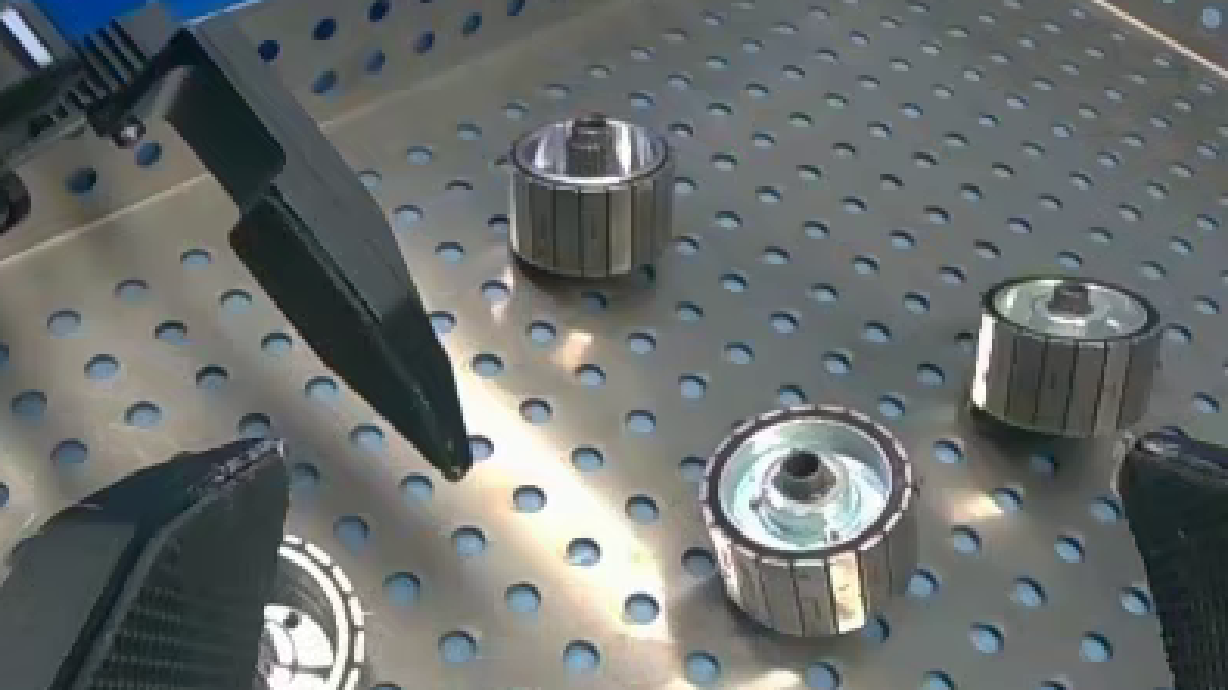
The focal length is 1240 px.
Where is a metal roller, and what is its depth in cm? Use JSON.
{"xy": [592, 175], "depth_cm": 28.2}
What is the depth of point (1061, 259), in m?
0.32
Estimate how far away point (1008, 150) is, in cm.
34.6
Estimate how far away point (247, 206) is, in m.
0.19
